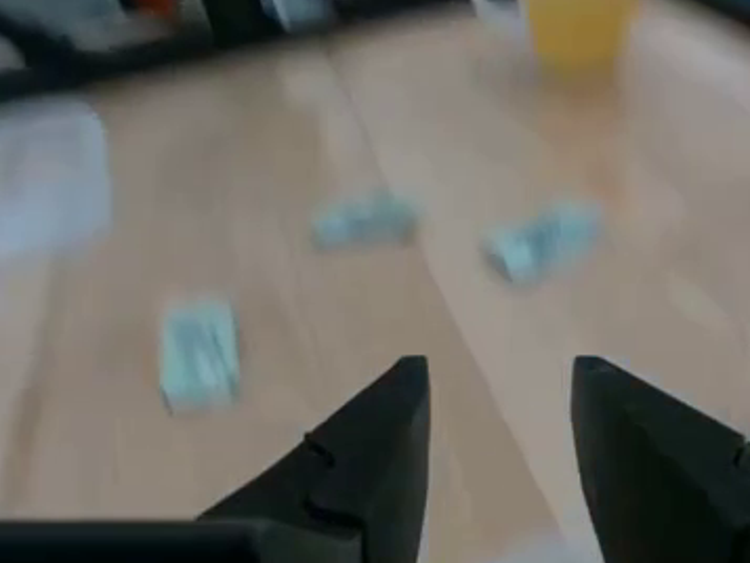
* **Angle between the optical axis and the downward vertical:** 51°
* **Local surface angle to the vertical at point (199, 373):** 86°
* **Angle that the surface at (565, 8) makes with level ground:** 82°
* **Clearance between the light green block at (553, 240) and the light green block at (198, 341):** 122 mm
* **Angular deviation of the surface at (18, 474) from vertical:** 90°
